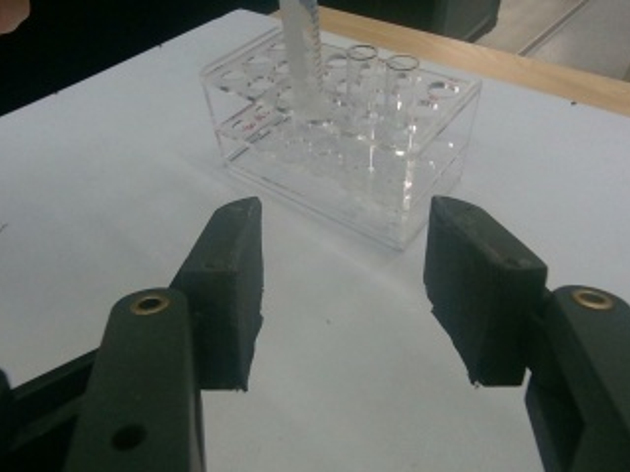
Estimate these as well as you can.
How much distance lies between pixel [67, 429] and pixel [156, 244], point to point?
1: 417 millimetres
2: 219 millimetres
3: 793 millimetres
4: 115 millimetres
2

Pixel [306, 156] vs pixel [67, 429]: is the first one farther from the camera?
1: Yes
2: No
1

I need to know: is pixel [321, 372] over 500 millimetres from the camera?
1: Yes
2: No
2

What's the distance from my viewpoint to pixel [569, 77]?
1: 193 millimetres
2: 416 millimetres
2

